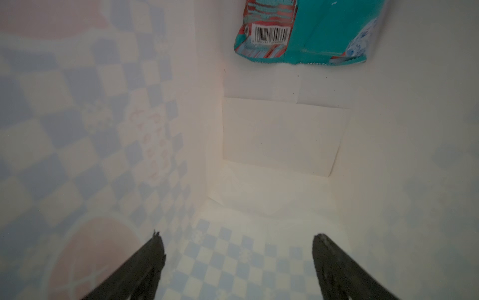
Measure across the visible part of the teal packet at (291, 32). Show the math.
True size ≈ 12.7 cm
Opposite edges: (238, 32), (376, 32)
Apparent size = 376 − 238 = 138 px
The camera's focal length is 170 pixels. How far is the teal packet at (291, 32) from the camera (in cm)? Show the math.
Distance = focal length × true size ÷ apparent size = 170 × 12.7 ÷ 138 = 15.6 cm
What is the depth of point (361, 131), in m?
0.175
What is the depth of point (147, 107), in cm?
10.9
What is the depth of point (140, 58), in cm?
9.8
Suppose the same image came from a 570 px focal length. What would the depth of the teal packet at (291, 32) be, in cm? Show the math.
Distance = focal length × true size ÷ apparent size = 570 × 12.7 ÷ 138 = 52.5 cm
